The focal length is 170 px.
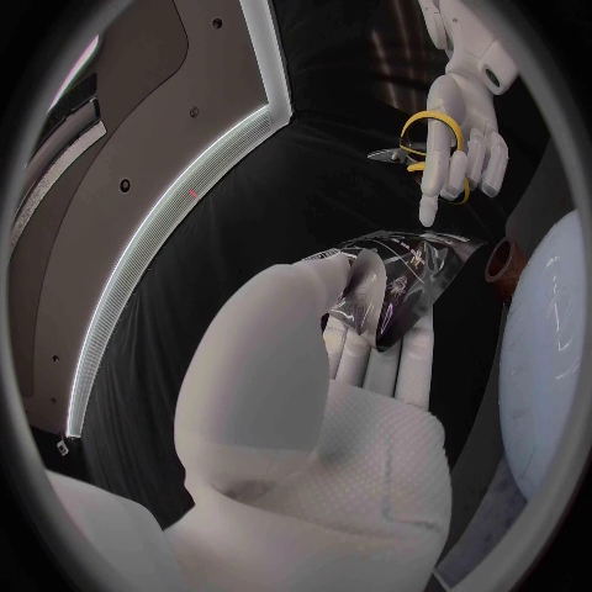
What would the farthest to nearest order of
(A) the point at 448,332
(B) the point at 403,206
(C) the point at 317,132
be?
(C) the point at 317,132 > (B) the point at 403,206 > (A) the point at 448,332

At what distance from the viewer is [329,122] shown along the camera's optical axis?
101.3 cm

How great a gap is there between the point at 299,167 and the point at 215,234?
62.3 cm

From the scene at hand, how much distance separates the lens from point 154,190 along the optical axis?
80.3 centimetres

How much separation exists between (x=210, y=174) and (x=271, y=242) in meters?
0.772

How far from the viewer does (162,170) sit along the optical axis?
0.780 m

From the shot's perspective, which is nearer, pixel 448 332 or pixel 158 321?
pixel 448 332

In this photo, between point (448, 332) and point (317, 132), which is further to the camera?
point (317, 132)

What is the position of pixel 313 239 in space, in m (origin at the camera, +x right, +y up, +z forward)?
(0.073, 0.204, 0.751)

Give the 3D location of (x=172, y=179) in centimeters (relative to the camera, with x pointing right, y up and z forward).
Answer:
(-85.8, 63.5, 85.8)

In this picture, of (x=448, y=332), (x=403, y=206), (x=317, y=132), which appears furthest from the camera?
(x=317, y=132)

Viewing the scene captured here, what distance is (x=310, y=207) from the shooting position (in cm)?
82.1

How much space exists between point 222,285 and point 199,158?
0.816m

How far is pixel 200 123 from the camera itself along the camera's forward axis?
797 mm

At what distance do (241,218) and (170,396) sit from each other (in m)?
0.856

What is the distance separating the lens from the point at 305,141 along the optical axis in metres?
1.057

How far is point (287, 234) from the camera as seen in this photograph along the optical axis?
79.2 centimetres

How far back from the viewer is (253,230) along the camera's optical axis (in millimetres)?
853

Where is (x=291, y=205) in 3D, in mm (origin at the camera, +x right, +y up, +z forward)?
(-33, 388, 854)

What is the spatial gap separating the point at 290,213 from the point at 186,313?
0.687 meters

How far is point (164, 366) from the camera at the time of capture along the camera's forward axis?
698 millimetres

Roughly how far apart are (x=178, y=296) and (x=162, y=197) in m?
0.597
